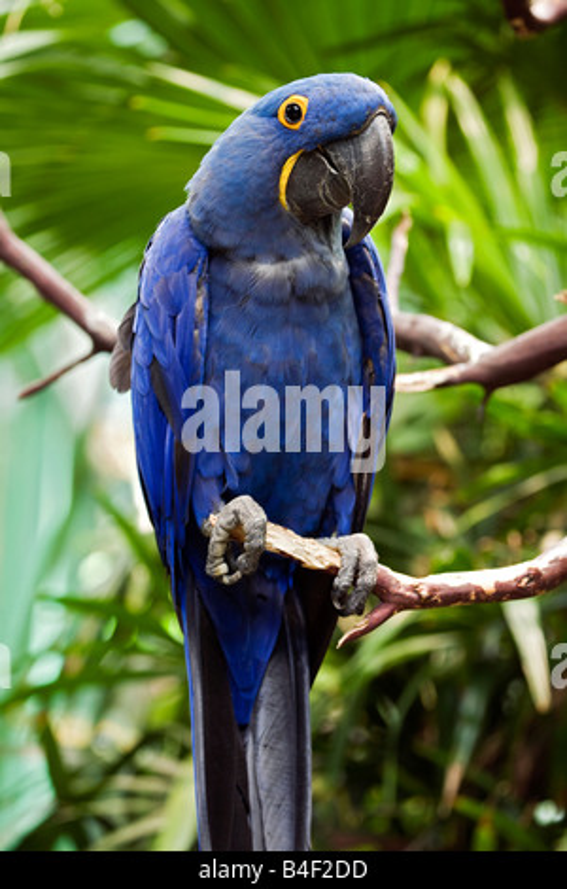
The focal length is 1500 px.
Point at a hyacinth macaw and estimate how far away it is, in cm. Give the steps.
Location: (271, 330)
Opposite edges: (237, 846), (288, 86)
Size in the image = √((288 − 237)² + (846 − 86)²) = 762 px
Real size ≈ 63.0 cm
Distance = focal length × real size ÷ size in the image = 1500 × 63.0 ÷ 762 = 124.0 cm
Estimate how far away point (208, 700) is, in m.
1.223
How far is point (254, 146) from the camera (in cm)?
120.6
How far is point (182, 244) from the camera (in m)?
1.249
